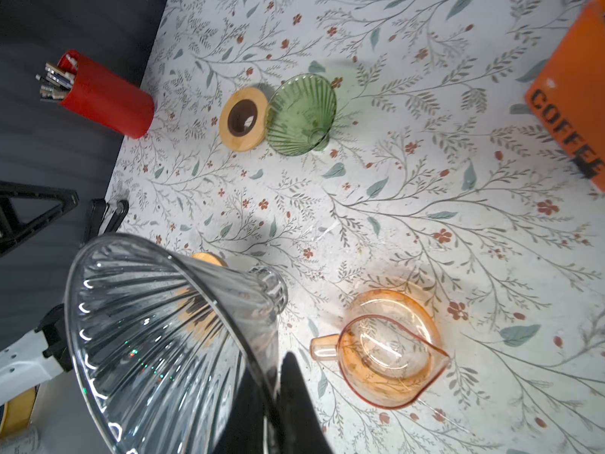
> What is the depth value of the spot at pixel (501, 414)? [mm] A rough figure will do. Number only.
274
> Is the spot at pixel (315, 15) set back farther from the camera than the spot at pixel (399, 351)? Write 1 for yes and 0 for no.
1
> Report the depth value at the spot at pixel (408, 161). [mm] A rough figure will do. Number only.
330
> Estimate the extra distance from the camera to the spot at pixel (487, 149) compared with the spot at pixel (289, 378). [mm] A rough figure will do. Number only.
222
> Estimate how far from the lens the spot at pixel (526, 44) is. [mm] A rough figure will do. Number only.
297
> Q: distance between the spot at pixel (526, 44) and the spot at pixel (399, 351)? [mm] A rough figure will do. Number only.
342
